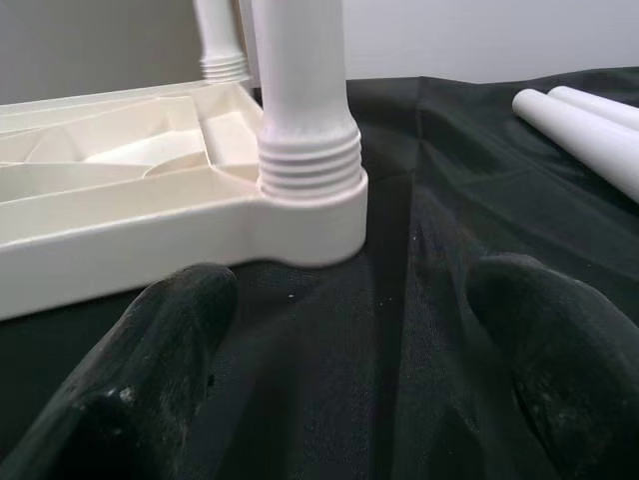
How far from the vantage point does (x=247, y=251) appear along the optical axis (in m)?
0.183

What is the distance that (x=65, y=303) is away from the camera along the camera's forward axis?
0.546 ft

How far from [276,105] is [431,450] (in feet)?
0.426

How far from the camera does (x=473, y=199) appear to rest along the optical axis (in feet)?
0.756

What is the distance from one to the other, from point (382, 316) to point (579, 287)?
8.5 cm

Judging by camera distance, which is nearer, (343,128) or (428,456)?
(428,456)

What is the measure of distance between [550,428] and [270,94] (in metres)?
0.140

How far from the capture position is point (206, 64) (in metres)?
0.423

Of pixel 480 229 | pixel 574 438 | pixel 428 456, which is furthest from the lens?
pixel 480 229

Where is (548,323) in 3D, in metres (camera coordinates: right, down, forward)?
(0.040, 0.016, 0.070)

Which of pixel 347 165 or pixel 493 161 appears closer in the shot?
pixel 347 165

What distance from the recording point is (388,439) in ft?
0.367

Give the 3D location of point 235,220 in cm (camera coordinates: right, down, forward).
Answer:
(-3.6, -0.6, 17.2)

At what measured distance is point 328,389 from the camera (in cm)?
12.7

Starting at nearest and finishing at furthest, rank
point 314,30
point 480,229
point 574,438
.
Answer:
point 574,438, point 314,30, point 480,229

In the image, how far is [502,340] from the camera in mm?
86

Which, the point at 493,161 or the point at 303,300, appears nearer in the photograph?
the point at 303,300

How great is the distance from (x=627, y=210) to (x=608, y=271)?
0.202ft

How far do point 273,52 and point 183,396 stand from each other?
0.125 metres

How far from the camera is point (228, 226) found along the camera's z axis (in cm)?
17.2

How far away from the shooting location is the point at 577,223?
0.201 m

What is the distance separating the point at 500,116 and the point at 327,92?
25.1cm

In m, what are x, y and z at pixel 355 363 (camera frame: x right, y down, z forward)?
(0.012, 0.043, 0.135)
